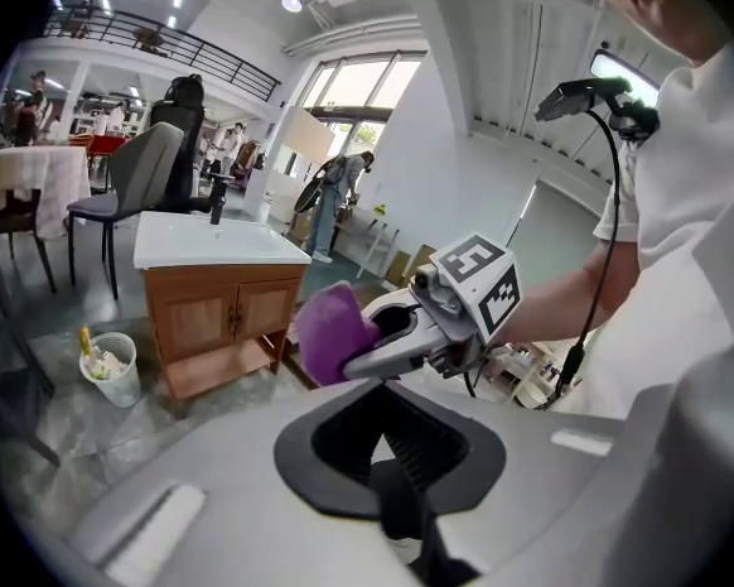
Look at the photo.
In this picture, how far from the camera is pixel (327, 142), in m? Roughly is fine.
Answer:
3.1 m.
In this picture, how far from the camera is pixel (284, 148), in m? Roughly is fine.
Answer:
2.6 m.
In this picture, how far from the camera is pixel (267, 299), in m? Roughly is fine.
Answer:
0.8 m.
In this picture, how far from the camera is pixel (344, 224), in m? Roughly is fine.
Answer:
3.0 m.
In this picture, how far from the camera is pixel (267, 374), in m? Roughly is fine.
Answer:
1.1 m.
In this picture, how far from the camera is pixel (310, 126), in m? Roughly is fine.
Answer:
2.6 m.
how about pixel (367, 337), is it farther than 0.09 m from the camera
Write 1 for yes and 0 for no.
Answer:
1
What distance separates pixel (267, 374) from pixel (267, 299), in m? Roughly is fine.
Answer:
0.6 m.
